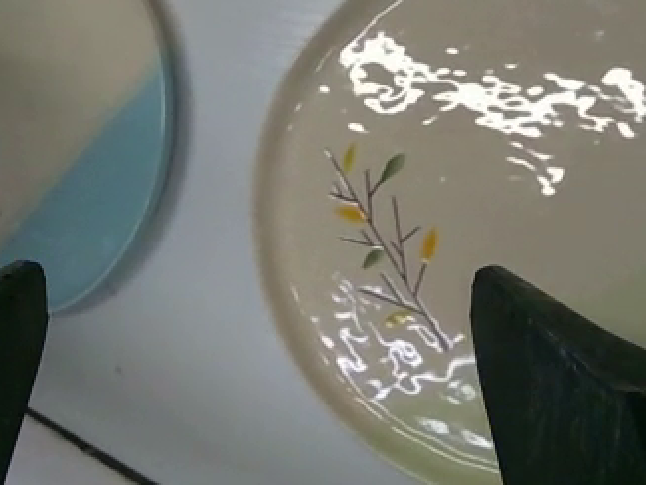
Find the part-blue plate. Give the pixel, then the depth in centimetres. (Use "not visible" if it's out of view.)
(42, 116), 40.3 cm
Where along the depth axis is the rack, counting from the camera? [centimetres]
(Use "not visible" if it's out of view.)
not visible
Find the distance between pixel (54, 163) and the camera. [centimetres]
I'd estimate 40.1 cm.
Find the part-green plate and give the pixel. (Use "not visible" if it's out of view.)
(565, 205)
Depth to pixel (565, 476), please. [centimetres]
That's 10.2 cm.
